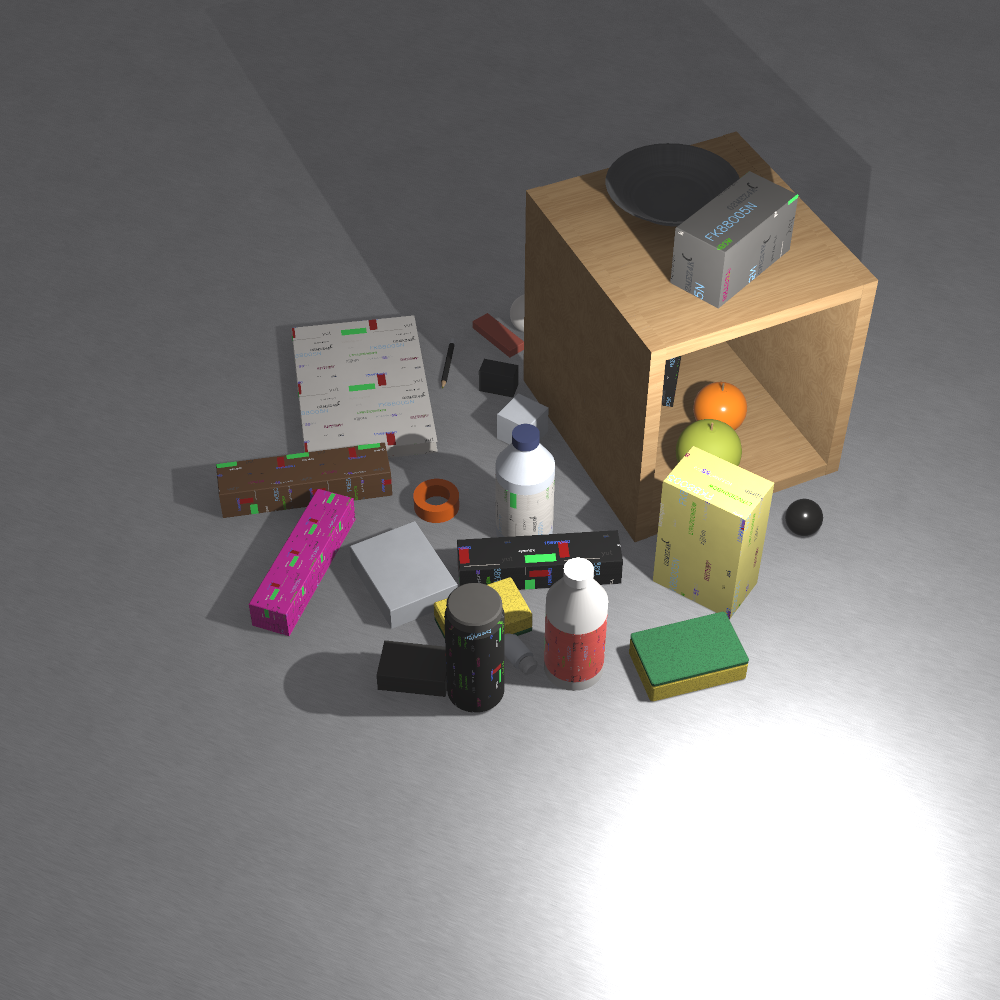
Q: What's the distance from my viewpoint to the box seen at <402, 573> (feet)? Return JSON.
A: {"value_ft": 6.1}
Q: which one is more distant the spot at <601, 922> or the cube seen at <521, 414>
Return JSON.
A: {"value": "cube seen at <521, 414>"}
Q: Taking depth into account, what's the distance between the cube seen at <521, 414> and the sponge seen at <688, 656> (feet)? Return JSON.
A: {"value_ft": 1.3}
